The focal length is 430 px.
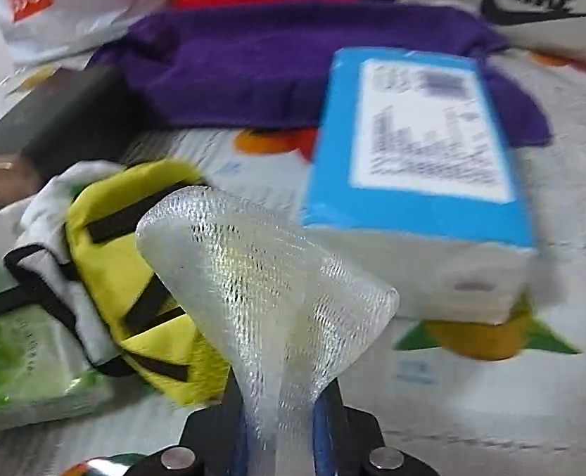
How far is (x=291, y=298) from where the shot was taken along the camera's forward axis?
109mm

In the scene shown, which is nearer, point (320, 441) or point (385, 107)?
point (320, 441)

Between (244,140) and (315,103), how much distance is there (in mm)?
55

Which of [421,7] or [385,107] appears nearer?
[385,107]

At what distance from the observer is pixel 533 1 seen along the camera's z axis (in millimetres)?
356

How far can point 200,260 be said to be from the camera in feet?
0.353

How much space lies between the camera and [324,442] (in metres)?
0.084

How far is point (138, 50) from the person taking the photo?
385 millimetres

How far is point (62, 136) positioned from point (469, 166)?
0.221 m

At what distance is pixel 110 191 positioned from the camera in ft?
0.575

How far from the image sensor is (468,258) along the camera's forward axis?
5.92 inches

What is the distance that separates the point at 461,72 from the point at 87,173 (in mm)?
220

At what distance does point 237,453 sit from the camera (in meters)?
0.079

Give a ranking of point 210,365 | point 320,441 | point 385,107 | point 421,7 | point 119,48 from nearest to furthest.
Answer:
point 320,441 → point 210,365 → point 385,107 → point 119,48 → point 421,7

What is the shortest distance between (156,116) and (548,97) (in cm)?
33.3

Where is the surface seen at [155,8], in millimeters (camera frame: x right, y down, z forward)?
(-176, -301, 487)

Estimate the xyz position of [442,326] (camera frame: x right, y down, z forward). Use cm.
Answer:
(6.6, 3.8, 18.0)

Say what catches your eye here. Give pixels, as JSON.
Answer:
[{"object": "white foam mesh sleeve", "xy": [266, 293]}]
